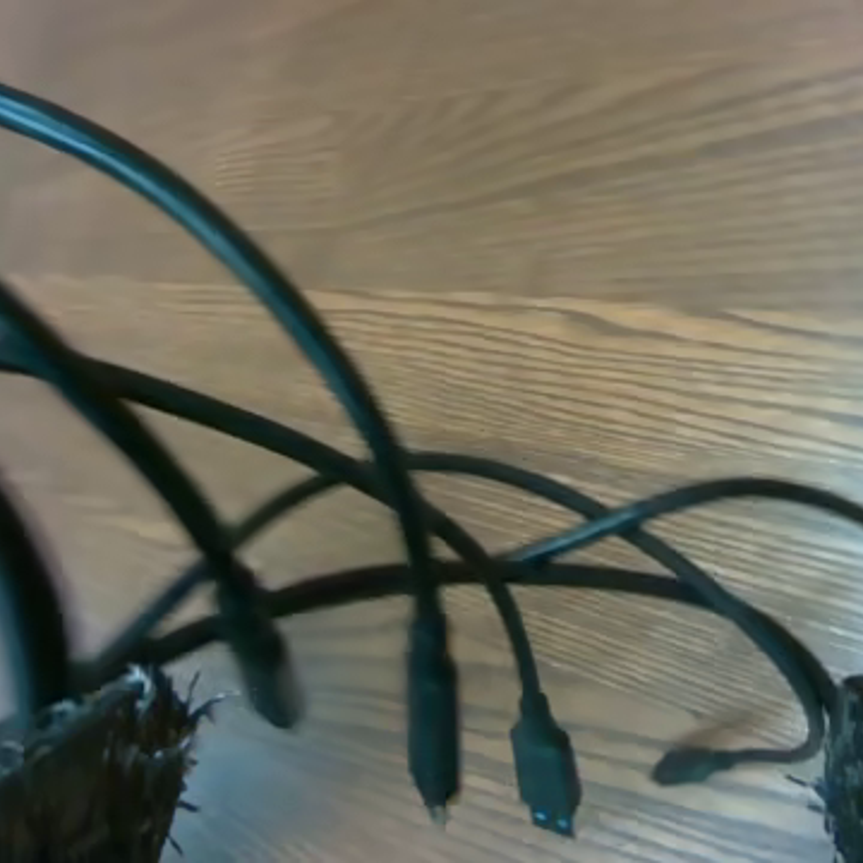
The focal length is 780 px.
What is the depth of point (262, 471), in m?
0.46
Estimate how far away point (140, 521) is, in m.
0.52
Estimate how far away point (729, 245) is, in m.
0.33
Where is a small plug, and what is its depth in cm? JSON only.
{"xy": [691, 763], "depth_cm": 28.9}
